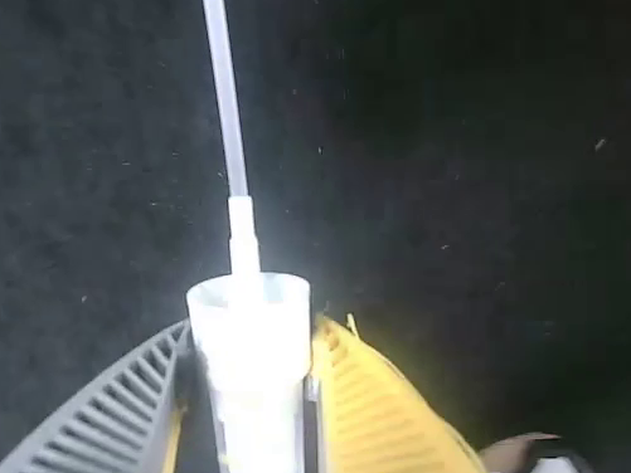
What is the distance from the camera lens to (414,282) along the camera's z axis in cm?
21.5

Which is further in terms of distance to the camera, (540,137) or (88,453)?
(540,137)

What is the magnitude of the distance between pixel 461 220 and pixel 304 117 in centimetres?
6.7

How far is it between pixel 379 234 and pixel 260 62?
73 millimetres

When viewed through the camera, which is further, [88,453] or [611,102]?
[611,102]

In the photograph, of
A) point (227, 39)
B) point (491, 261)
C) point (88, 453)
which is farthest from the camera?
point (491, 261)

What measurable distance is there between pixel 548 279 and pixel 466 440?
3.00 inches

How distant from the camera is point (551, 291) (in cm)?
22.0

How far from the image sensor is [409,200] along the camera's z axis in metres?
0.205

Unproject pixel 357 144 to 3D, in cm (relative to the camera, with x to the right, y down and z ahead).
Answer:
(1.4, -3.1, 19.6)

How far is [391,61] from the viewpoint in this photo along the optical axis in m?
0.188

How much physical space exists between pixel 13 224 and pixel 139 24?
0.274 feet

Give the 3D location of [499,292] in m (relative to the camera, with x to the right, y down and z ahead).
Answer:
(0.068, 0.021, 0.219)

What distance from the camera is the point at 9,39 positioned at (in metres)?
0.178

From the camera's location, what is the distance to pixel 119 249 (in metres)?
0.204

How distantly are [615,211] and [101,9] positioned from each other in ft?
0.609

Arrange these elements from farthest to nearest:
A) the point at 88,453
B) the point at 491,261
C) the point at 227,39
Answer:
the point at 491,261 > the point at 227,39 > the point at 88,453

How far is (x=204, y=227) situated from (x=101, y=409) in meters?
0.112

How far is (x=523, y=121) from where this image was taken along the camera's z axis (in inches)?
7.78

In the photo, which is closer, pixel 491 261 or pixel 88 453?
pixel 88 453

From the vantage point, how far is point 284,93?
0.621 ft

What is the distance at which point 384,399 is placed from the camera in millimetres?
104

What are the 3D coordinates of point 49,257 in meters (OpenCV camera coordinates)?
(-0.097, 0.008, 0.203)
